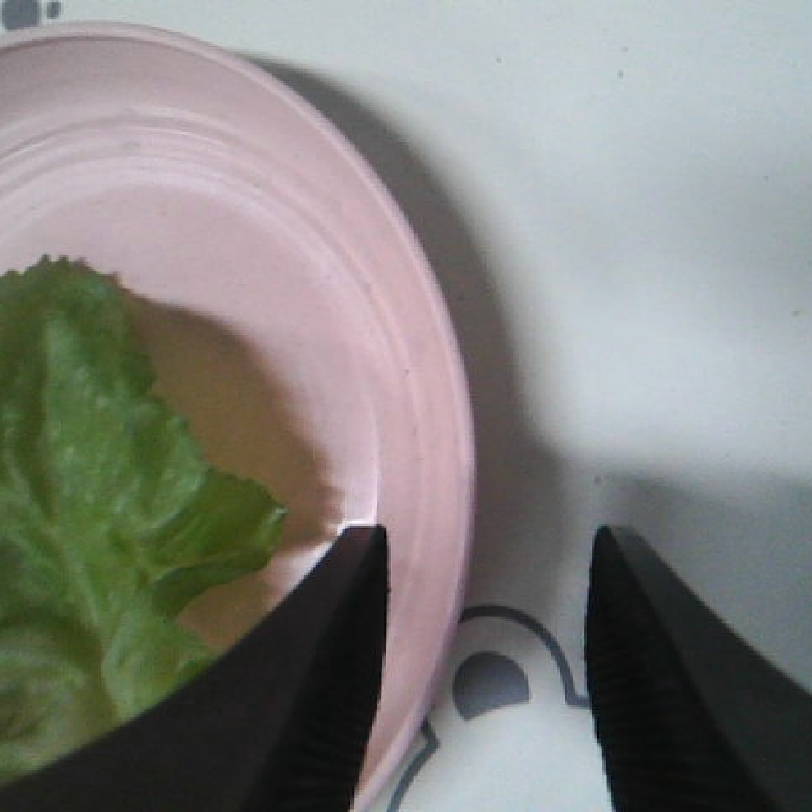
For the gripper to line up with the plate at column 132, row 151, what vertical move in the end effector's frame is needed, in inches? 1.9 in up.
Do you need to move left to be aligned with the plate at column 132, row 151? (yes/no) Yes.
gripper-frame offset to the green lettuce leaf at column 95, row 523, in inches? 3.3 in to the left, 0.8 in down, 2.1 in forward.
